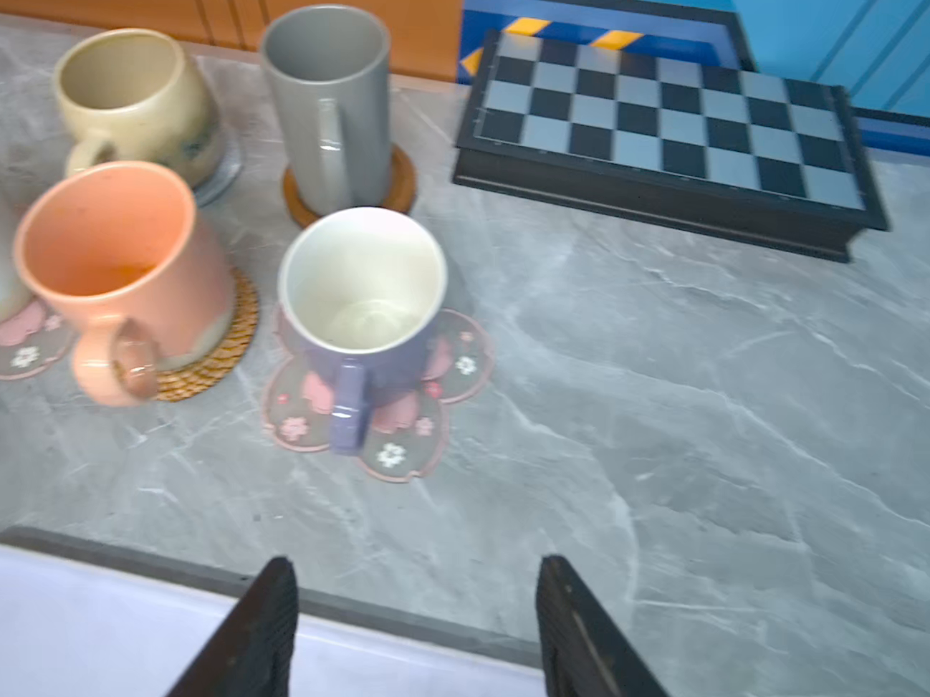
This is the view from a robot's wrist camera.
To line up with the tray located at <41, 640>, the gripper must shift left.
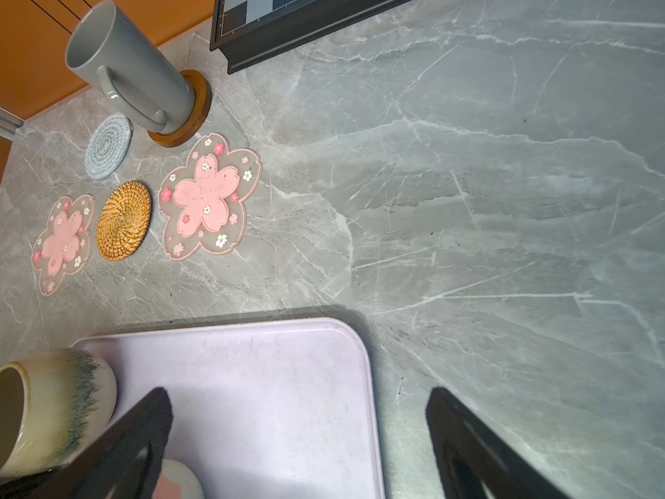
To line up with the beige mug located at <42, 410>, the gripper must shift left.
